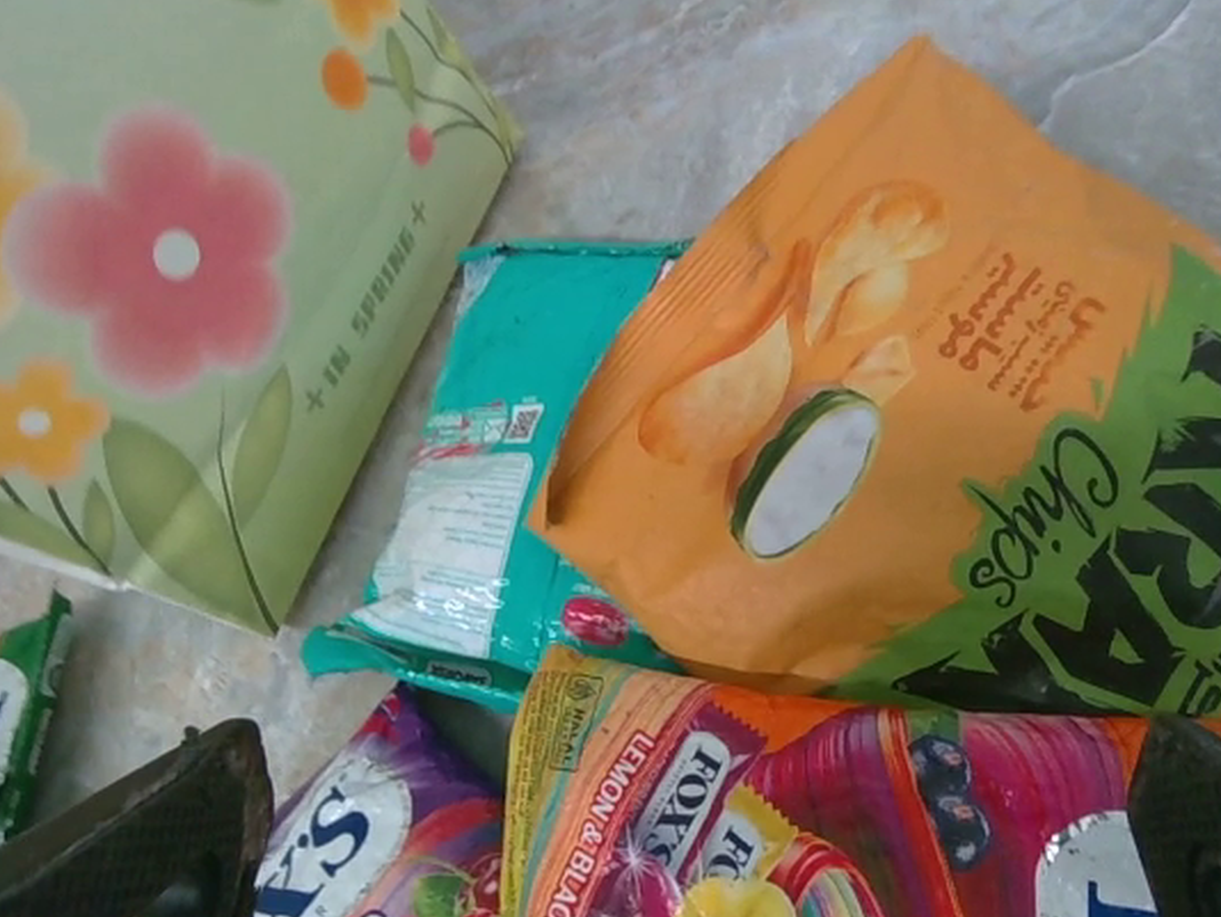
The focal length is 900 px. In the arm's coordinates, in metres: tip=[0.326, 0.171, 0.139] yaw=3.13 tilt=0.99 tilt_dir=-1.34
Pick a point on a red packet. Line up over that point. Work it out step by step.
Red packet: pixel (858, 851)
Going straight down, the gripper lands at: (861, 831)
Offset right in the picture ~ -0.001 m
Offset up in the picture ~ -0.003 m
Picture right, in the arm's axes = (cos(yaw), sin(yaw)) = (cos(3.13), sin(3.13)) = (-1.000, 0.012)
Picture up, in the arm's axes = (-sin(yaw), cos(yaw)) = (-0.012, -1.000)
Move = offset right * picture right + offset up * picture up = -0.001 * (-1.000, 0.012) + (-0.003) * (-0.012, -1.000) = (0.001, 0.003) m
Target = tip + move = (0.326, 0.171) + (0.001, 0.003) = (0.327, 0.174) m
Distance to move = sqrt(0.001**2 + 0.003**2) = 0.003 m
Lined up before the move (within 0.02 m)? 0.003 < 0.02, so yes
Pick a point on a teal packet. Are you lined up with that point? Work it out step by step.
Teal packet: pixel (492, 508)
Going straight down, the gripper lands at: (861, 831)
Offset right in the picture ~ -0.095 m
Offset up in the picture ~ 0.084 m
Picture right, in the arm's axes = (cos(yaw), sin(yaw)) = (cos(3.13), sin(3.13)) = (-1.000, 0.012)
Picture up, in the arm's axes = (-sin(yaw), cos(yaw)) = (-0.012, -1.000)
Move = offset right * picture right + offset up * picture up = -0.095 * (-1.000, 0.012) + 0.084 * (-0.012, -1.000) = (0.094, -0.085) m
Target = tip + move = (0.326, 0.171) + (0.094, -0.085) = (0.420, 0.086) m
Distance to move = sqrt(0.094**2 + (-0.085)**2) = 0.127 m
Lined up (within 0.02 m)? 0.127 >= 0.02, so no
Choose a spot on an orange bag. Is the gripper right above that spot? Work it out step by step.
Orange bag: pixel (972, 463)
Going straight down, the gripper lands at: (861, 831)
Offset right in the picture ~ 0.030 m
Offset up in the picture ~ 0.067 m
Picture right, in the arm's axes = (cos(yaw), sin(yaw)) = (cos(3.13), sin(3.13)) = (-1.000, 0.012)
Picture up, in the arm's axes = (-sin(yaw), cos(yaw)) = (-0.012, -1.000)
Move = offset right * picture right + offset up * picture up = 0.030 * (-1.000, 0.012) + 0.067 * (-0.012, -1.000) = (-0.031, -0.067) m
Target = tip + move = (0.326, 0.171) + (-0.031, -0.067) = (0.295, 0.104) m
Distance to move = sqrt((-0.031)**2 + (-0.067)**2) = 0.074 m
Lined up (within 0.02 m)? 0.074 >= 0.02, so no
